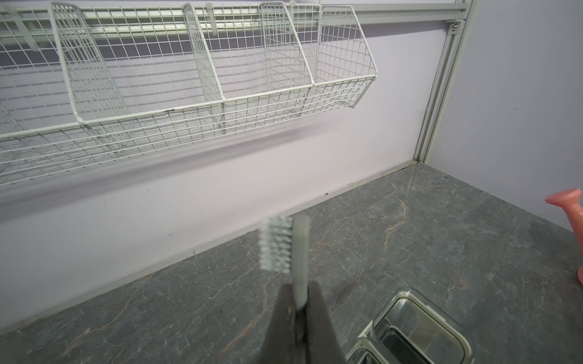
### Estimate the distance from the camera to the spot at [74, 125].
Approximately 162 mm.

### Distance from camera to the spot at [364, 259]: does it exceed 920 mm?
No.

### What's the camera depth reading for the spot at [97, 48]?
Approximately 241 mm.

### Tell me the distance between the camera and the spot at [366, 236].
Approximately 446 mm.

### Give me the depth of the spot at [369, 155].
Approximately 619 mm.

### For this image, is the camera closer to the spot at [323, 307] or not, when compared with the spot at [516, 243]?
Yes.

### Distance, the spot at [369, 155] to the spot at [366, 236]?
Approximately 262 mm.

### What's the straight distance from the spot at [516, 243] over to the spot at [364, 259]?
Approximately 312 mm.

